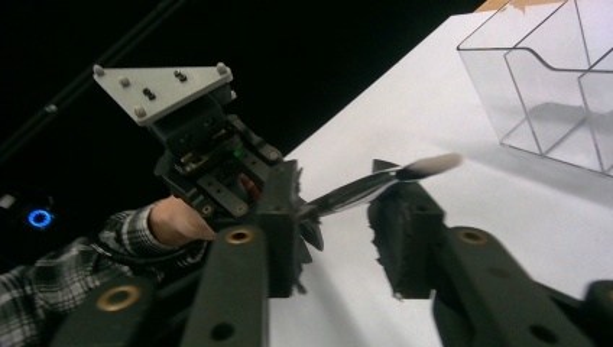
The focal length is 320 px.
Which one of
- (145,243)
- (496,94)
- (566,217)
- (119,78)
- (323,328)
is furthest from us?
(145,243)

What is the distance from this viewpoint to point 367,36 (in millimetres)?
843

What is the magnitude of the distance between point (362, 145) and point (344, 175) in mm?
55

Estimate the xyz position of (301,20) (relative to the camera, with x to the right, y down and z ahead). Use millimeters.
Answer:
(-11, -385, 793)

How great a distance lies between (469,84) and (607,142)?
20.4 cm

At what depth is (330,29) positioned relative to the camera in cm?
81.6

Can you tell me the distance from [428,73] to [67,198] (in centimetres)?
91.1

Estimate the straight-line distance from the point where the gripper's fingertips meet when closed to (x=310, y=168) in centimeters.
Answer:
35.5

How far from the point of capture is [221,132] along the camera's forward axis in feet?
0.732

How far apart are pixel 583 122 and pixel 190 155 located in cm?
24.8

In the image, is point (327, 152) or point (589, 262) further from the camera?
point (327, 152)

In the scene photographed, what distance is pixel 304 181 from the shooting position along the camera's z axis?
449mm

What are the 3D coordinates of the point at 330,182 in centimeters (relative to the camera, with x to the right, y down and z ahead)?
(3.2, 1.3, 40.8)

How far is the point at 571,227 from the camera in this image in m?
0.196

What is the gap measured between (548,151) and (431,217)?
0.216m

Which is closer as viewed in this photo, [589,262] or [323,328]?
[589,262]

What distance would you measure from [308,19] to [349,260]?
0.689 m

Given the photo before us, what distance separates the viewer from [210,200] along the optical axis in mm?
204

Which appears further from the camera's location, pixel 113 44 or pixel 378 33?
pixel 378 33

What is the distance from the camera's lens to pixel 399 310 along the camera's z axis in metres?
0.228

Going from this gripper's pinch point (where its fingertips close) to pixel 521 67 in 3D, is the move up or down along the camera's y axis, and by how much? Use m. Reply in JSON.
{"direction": "up", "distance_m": 0.072}

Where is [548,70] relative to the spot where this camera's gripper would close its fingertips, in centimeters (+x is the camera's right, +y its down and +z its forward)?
(13.1, -6.6, 6.7)

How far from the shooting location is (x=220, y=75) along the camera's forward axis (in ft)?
0.588

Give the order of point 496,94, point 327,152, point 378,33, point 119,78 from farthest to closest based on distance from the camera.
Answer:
point 378,33 → point 327,152 → point 496,94 → point 119,78

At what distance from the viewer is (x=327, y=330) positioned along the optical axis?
0.834 feet

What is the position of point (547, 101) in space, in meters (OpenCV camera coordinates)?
(0.153, -0.045, 0.197)

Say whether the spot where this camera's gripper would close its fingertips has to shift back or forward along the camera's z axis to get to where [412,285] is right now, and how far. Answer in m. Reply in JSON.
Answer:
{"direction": "back", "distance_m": 0.027}
